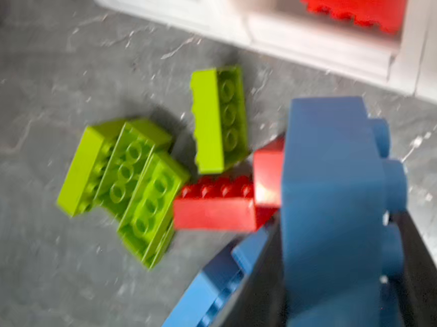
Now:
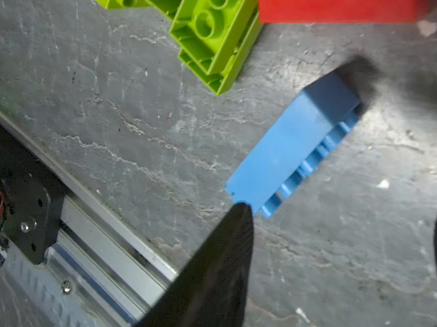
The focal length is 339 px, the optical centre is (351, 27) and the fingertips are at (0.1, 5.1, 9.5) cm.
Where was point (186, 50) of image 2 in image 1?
[128, 244]
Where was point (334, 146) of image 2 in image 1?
[221, 304]
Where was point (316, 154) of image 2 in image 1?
[212, 309]
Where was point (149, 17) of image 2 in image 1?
[102, 207]
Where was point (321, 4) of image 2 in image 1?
[209, 220]
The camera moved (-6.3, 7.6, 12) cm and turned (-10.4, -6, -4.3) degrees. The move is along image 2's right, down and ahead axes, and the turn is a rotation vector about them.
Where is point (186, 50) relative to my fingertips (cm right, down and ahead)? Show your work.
Match in image 1: (128, 244)
Lens distortion: small, but non-square pixels can throw off triangulation
Depth by eye ≈ 15.9 cm
Right of the camera = (x − centre x) × depth / focal length = (186 − 351) × 15.9 / 339 = -7.7 cm
Down from the camera = (y − centre y) × depth / focal length = (50 − 27) × 15.9 / 339 = 1.1 cm
Offset = (right, down, depth) − fingertips = (-7.7, 1.1, 15.9) − (0.1, 5.1, 9.5) = (-7.8, -4.0, 6.4) cm
Between the fingers? no
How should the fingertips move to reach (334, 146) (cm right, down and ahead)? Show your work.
Match in image 1: (221, 304)
Lens distortion: small
With the camera's turn undone = (221, 304) rotated by (10.4, 6, 4.3) degrees = (257, 199)
Shift in x = 257 − 334 = -77 px
Pixels from centre = 257 − 351 = -94 px
Depth = (focal length × move right − pixels from centre × move ahead) / shift = (339 × (-6.3) − (-94) × 12) / (-77) = (-2135.7 − (-1128)) / (-77) = -1007.7 / (-77) = 13.1 cm
Right of the camera ≈ -0.6 cm
Down from the camera ≈ 4.3 cm
Offset = (right, down, depth) − fingertips = (-0.6, 4.3, 13.1) − (0.1, 5.1, 9.5) = (-0.7, -0.8, 3.6) cm
Between the fingers? no
